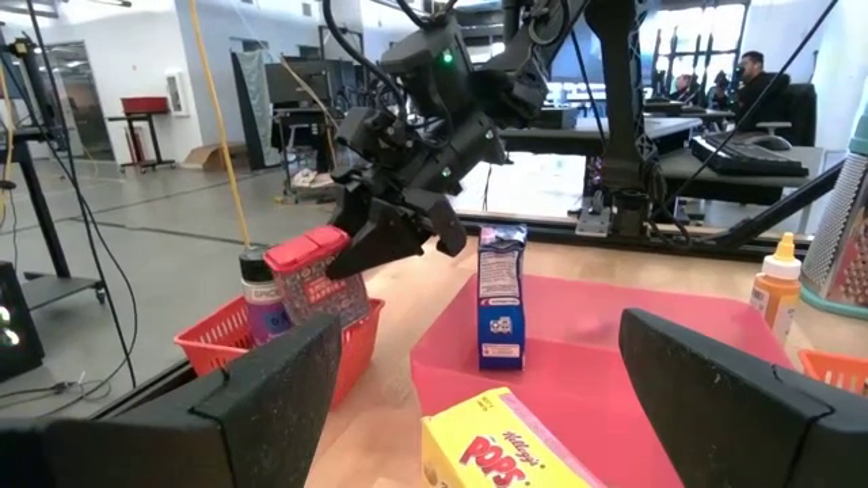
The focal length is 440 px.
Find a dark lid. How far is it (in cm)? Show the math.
Pixel: (254, 269)
Opposite edges: (252, 248), (258, 282)
Apparent size = √((258 − 252)² + (282 − 248)²) = 35 px
Real size ≈ 3.0 cm
Distance from the camera = focal length × real size ÷ apparent size = 440 × 3.0 ÷ 35 = 37.7 cm
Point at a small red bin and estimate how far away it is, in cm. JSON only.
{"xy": [209, 351], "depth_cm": 35.3}
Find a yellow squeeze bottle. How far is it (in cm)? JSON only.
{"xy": [776, 283], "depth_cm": 39.2}
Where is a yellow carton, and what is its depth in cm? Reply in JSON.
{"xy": [490, 446], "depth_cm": 15.6}
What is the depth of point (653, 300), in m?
0.40
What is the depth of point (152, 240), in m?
3.52
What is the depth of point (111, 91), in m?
5.47
